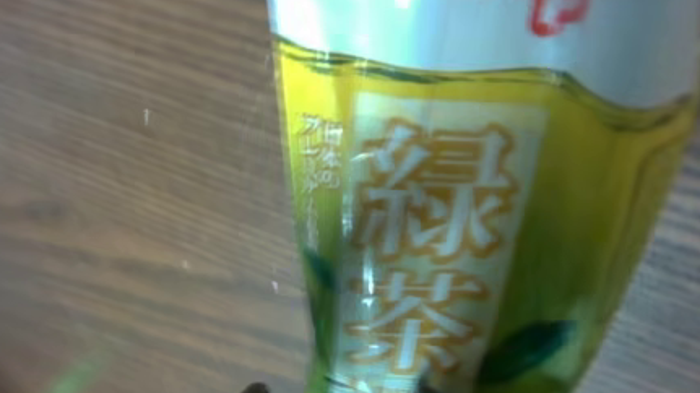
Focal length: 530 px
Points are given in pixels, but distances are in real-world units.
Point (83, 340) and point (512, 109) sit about 213 mm from each other.
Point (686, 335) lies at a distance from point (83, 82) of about 161 mm.
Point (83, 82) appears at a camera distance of 144 mm.
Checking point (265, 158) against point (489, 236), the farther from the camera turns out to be point (265, 158).
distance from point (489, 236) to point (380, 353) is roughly 28 mm
